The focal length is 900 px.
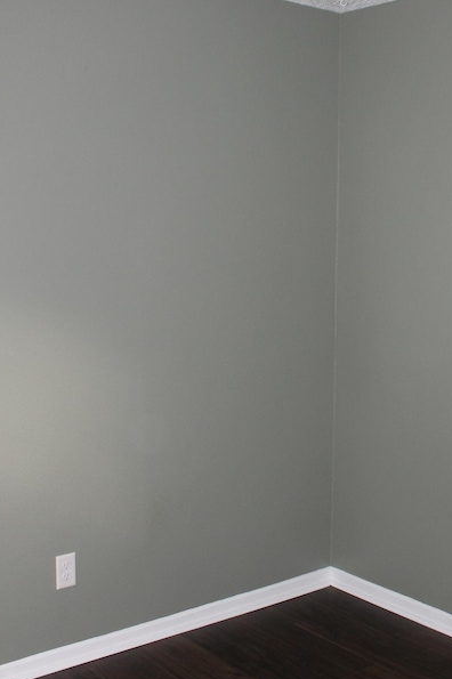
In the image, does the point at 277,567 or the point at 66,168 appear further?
the point at 277,567

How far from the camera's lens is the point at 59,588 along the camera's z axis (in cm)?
319

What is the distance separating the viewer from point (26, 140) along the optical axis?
2970mm

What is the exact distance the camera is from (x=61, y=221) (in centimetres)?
307

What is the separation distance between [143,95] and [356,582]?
2.17 meters

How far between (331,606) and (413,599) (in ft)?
1.13

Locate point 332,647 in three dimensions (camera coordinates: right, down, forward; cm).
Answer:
(39, 112, 337)

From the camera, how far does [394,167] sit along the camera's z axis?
3552 mm

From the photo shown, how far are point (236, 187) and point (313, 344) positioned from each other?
2.48 feet

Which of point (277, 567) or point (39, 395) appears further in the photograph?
point (277, 567)

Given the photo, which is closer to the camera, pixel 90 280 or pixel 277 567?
pixel 90 280

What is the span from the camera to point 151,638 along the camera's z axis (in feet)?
11.2

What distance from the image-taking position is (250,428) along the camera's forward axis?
11.9 ft

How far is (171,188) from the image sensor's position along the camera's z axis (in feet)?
10.9

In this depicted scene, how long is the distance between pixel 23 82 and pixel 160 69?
1.76 ft

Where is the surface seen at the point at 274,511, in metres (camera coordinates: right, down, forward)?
(0.20, 0.70, 3.75)

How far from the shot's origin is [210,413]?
138 inches

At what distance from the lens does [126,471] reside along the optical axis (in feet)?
10.8

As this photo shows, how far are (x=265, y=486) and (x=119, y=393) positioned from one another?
807mm

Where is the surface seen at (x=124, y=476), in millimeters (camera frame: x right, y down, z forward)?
(-361, 490, 3304)

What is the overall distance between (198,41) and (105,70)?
1.37ft
